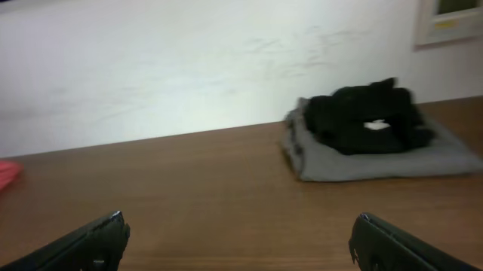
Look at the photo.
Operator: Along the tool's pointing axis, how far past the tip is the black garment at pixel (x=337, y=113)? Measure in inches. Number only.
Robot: 14.1
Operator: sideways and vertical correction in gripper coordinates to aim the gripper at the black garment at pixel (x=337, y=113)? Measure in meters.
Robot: 0.180 to the right; 0.080 down
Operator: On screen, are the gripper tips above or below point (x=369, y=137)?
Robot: below
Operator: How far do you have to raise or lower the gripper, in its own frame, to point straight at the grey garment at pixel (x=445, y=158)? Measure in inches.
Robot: 4.2 down
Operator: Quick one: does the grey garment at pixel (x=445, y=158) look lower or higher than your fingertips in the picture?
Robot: higher
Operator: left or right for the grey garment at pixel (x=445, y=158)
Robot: right
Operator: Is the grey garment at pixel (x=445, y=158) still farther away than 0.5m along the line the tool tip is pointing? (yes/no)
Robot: no
